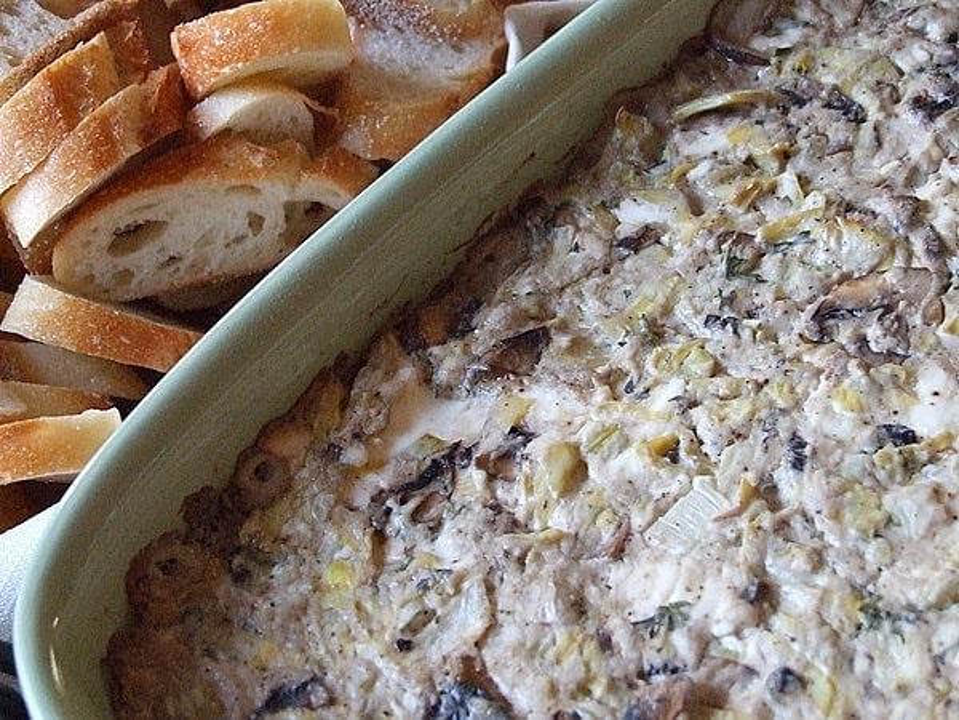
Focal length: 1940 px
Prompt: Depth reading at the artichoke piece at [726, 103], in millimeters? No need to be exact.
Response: 452 millimeters

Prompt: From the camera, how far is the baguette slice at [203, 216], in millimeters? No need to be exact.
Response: 474 millimeters

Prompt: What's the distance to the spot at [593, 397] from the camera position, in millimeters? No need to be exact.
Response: 407 millimeters

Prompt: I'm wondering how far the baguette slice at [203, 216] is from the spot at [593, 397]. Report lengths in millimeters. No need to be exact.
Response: 121 millimeters

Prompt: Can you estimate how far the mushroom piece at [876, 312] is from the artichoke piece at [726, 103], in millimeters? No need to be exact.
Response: 72 millimeters

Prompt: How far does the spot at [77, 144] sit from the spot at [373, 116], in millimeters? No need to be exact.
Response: 73 millimeters

